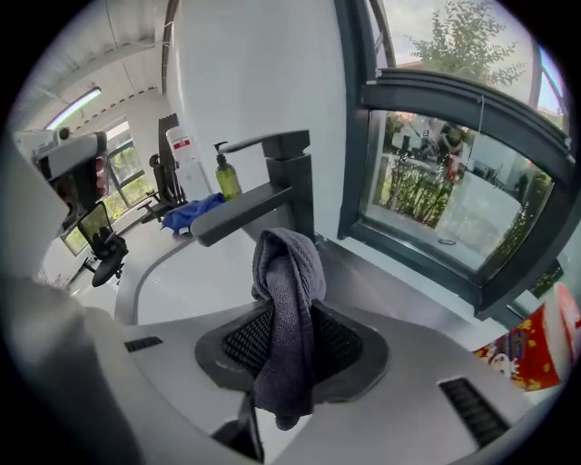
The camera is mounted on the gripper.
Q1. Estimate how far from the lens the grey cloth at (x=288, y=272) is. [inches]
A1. 4.0 in from the camera.

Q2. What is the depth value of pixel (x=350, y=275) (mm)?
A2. 188 mm from the camera.

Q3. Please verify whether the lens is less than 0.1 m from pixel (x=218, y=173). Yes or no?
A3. No

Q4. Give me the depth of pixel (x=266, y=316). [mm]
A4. Estimated at 85 mm.

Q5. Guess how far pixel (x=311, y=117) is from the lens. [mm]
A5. The depth is 287 mm.

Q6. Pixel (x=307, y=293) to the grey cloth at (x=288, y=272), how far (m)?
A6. ~0.021 m

